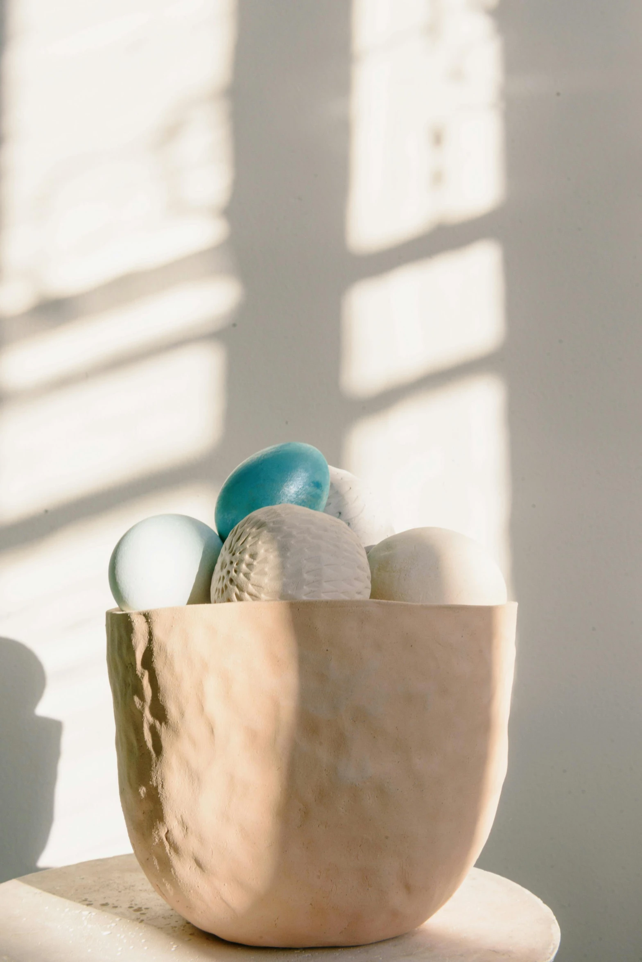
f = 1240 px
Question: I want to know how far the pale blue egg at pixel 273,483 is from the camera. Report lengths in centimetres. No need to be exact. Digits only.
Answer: 50

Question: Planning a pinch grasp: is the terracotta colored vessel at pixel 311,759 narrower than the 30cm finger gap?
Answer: Yes

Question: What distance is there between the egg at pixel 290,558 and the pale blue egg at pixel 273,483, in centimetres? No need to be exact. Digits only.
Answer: 6

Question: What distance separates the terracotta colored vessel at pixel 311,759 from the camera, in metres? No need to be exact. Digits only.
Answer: 0.43

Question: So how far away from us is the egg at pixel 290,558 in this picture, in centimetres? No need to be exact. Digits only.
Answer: 45

